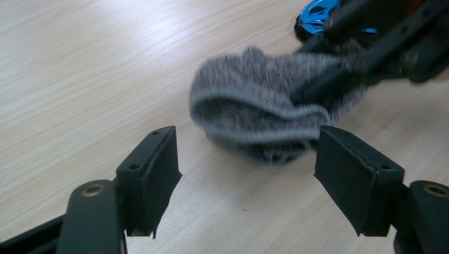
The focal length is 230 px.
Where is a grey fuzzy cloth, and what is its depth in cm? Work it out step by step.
Pixel: (245, 113)
Edge pixels: (189, 101), (346, 111)
Span in pixels = √((346 − 189)² + (111 − 101)²) = 157 px
True span ≈ 10.6 cm
Distance = focal length × true span / span in pixels = 230 × 10.6 / 157 = 15.5 cm
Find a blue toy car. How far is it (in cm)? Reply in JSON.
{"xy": [313, 16], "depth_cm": 25.4}
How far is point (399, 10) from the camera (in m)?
0.147
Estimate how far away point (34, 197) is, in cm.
17.0
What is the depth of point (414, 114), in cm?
21.4
